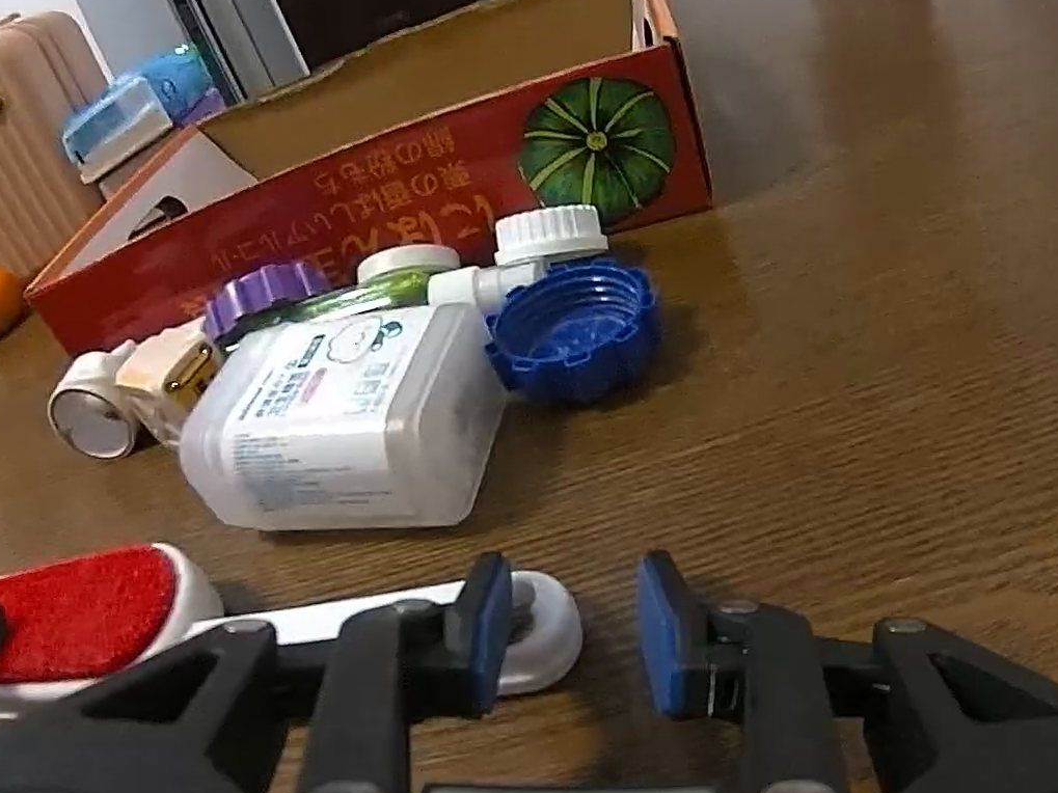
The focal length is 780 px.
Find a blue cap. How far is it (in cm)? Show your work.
Position in the image: (575, 334)
Edge pixels: (497, 372), (654, 294)
Size in the image = √((654 - 497)² + (372 - 294)²) = 175 px
Physical size ≈ 5.1 cm
Depth = focal length × physical size / size in the image = 780 × 5.1 / 175 = 22.7 cm
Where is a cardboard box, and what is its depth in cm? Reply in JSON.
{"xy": [541, 96], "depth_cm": 25.7}
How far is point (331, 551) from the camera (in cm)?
21.5
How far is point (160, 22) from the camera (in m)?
2.755
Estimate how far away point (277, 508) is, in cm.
20.6
